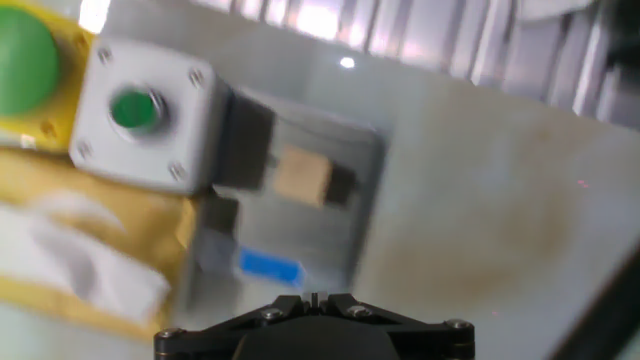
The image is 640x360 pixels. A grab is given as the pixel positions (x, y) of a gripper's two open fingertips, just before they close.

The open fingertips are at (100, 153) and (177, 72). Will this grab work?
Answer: Yes

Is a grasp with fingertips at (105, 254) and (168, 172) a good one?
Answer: No

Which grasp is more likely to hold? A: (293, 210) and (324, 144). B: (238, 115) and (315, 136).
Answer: A

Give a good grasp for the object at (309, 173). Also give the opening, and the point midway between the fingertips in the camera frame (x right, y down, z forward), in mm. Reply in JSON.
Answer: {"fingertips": [[264, 163], [339, 186]], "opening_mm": 54, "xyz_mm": [-14, -1, 309]}

